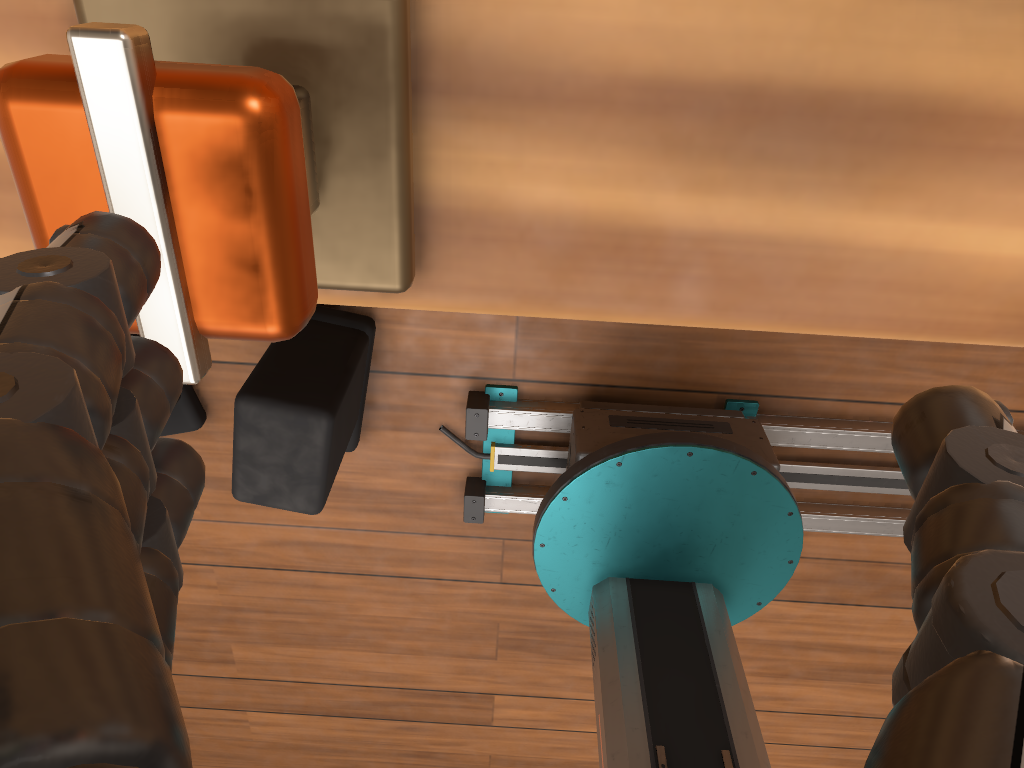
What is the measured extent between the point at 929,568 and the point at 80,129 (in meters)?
0.17

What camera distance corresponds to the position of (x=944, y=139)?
21.4 cm

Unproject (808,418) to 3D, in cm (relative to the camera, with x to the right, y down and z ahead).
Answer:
(54.2, 6.3, 131.4)

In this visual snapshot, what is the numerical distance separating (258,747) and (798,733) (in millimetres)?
1411

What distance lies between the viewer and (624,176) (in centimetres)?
22.3

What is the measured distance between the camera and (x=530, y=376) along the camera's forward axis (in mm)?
1294

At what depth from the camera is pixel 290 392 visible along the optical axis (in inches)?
39.84

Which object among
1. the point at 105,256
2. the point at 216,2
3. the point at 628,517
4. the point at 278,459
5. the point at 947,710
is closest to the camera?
the point at 947,710

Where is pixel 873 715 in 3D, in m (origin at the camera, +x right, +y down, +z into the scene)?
(0.890, 0.816, 1.770)

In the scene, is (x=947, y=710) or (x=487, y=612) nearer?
(x=947, y=710)

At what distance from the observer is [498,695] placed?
1.78 m

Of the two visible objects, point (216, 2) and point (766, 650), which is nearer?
point (216, 2)

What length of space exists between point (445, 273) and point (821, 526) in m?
1.36

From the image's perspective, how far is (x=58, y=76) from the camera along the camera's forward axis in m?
0.14

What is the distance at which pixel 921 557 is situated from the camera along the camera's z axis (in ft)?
0.34

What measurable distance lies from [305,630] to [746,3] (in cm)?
171.4

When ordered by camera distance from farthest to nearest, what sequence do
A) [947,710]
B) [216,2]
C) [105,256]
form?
[216,2], [105,256], [947,710]

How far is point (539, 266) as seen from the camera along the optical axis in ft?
0.79

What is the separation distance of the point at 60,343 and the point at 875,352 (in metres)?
1.35

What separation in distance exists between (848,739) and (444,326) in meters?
1.51

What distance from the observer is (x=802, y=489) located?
1.41 metres

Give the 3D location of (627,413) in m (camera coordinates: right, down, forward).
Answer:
(0.196, 0.050, 1.223)

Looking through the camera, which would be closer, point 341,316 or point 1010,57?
point 1010,57
